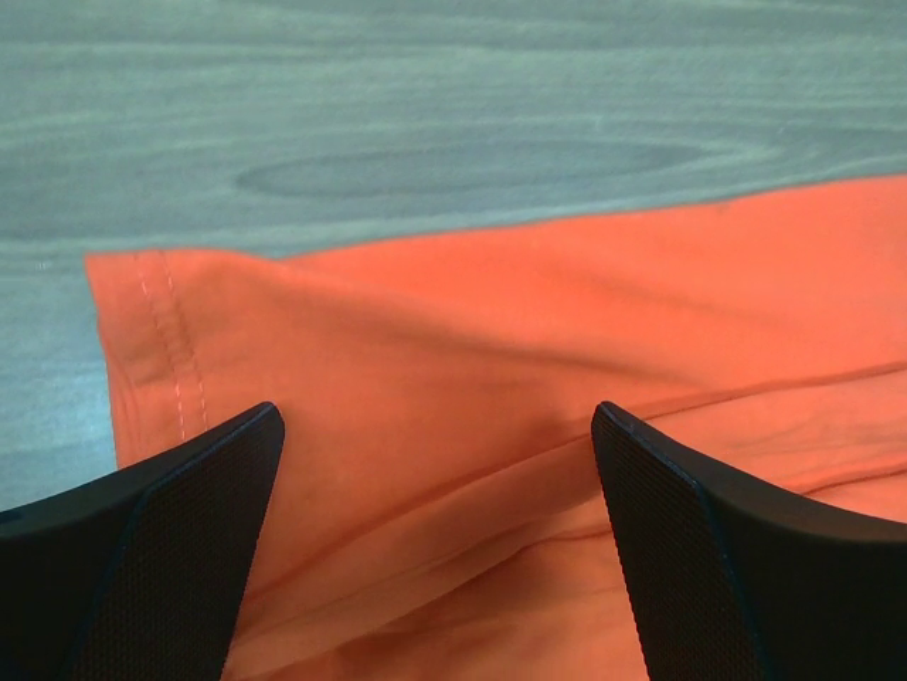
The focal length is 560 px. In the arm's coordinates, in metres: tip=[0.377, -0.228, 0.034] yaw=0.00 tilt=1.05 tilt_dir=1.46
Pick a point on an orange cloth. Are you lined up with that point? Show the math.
Orange cloth: pixel (435, 369)
Where the gripper would land if lowered straight down: (424, 419)
Offset right in the image ≈ 0.003 m
Offset up in the image ≈ 0.015 m
Image right, in the arm's axes = (cos(yaw), sin(yaw)) = (cos(0.00), sin(0.00)) = (1.000, 0.000)
Image up, in the arm's axes = (-sin(yaw), cos(yaw)) = (0.000, 1.000)
Move = offset right · image right + offset up · image up = 0.003 · (1.000, 0.000) + 0.015 · (0.000, 1.000) = (0.003, 0.015) m
Goal = tip + move = (0.377, -0.228) + (0.003, 0.015) = (0.380, -0.213) m
Length of the move = √(0.003² + 0.015²) = 0.015 m
Lined up (within 0.02 m)? 0.015 < 0.02, so yes
